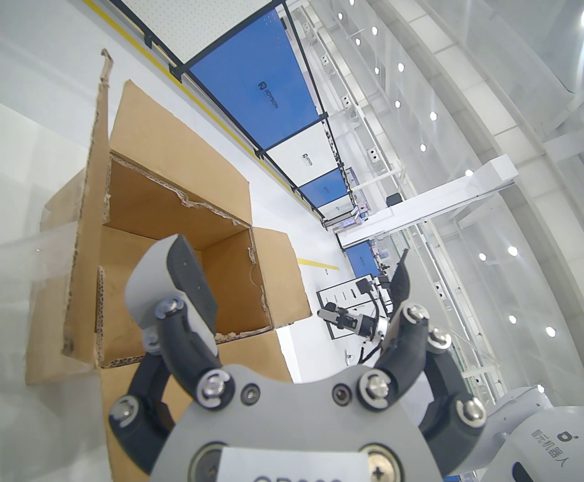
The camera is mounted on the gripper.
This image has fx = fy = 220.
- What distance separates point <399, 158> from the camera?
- The depth is 636.4 cm.
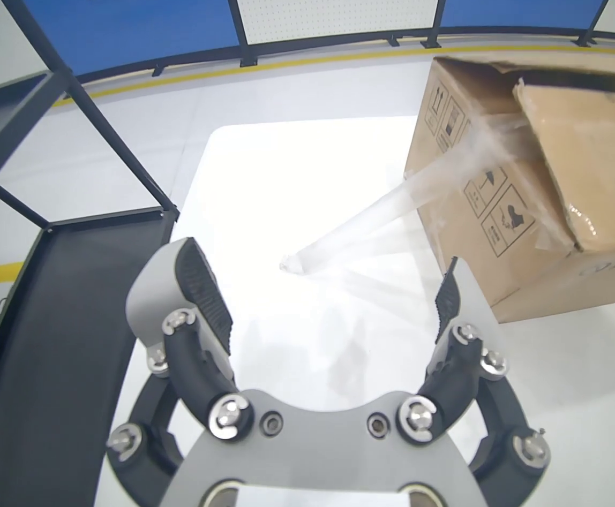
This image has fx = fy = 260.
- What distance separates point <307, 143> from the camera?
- The depth is 44.1 cm.
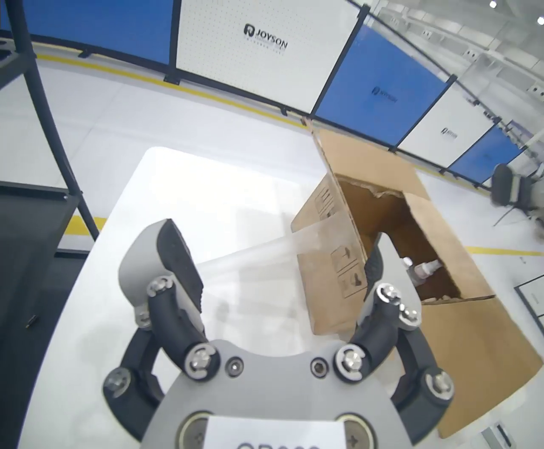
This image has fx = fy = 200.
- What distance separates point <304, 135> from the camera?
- The depth is 217.9 cm.
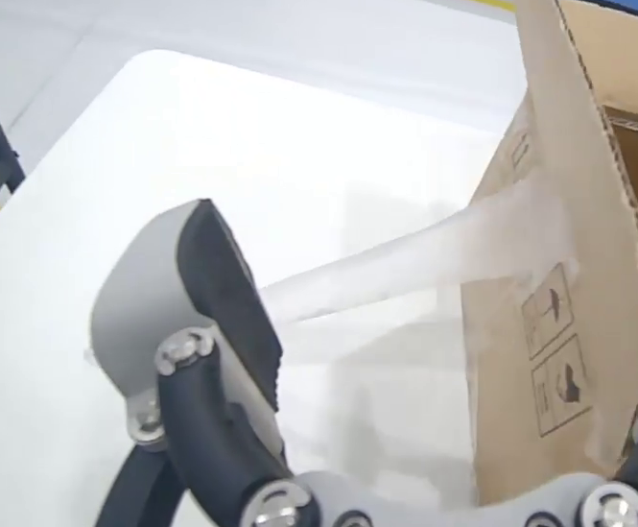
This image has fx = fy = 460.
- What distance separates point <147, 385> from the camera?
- The depth is 9.8 cm.
